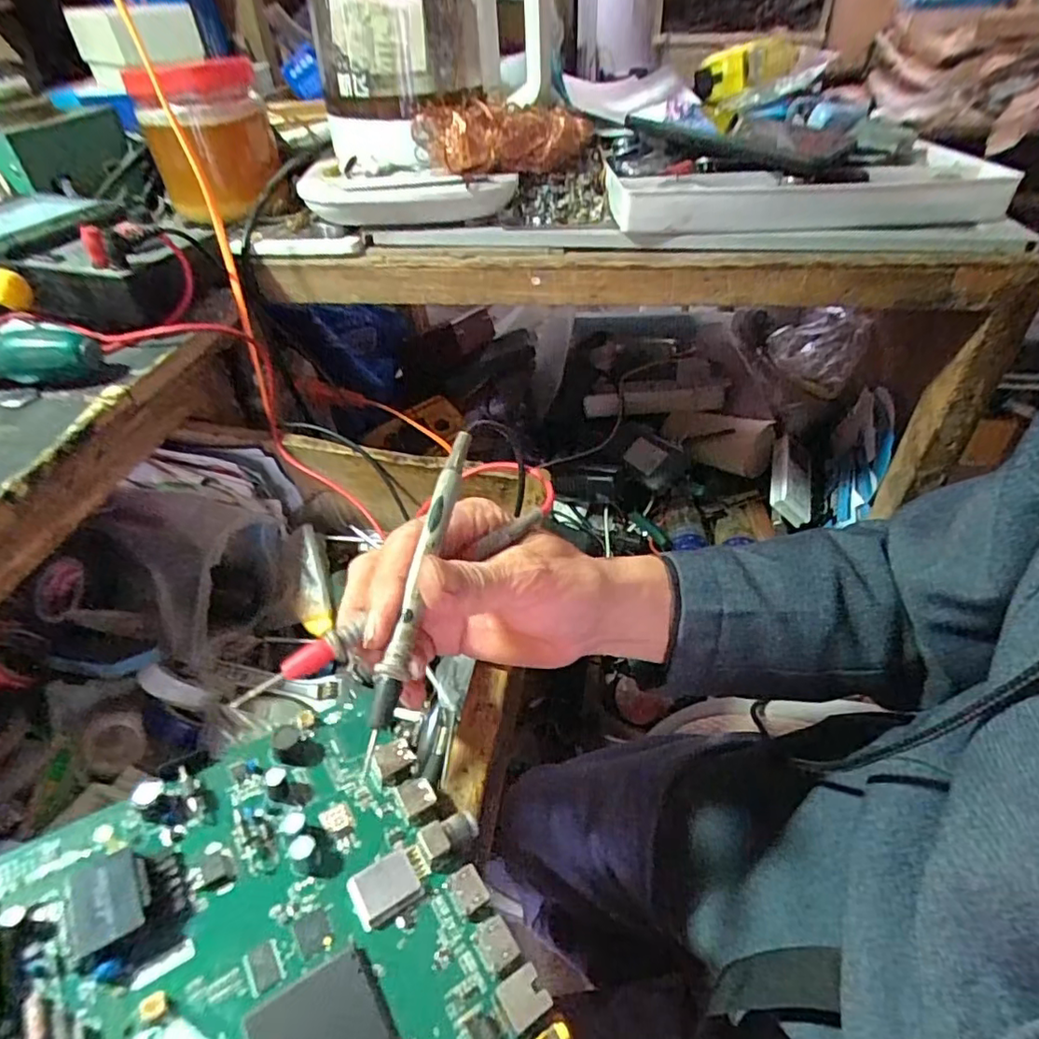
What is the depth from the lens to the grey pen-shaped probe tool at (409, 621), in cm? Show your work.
Edges: (470, 434), (363, 767)
Physical size across the line of sight ≈ 14.0 cm
Size in the image = √((470 - 363)² + (767 - 434)²) = 350 px
Focal length ≈ 600 px
Distance from the camera = focal length · physical size / size in the image = 600 · 14.0 / 350 = 24.0 cm
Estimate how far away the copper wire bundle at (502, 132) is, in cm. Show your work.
Edges: (414, 138), (593, 135)
Physical size across the line of sight ≈ 13.4 cm
Size in the image = √((593 - 414)² + (138 - 135)²) = 179 px
Distance from the camera = focal length · physical size / size in the image = 600 · 13.4 / 179 = 44.9 cm
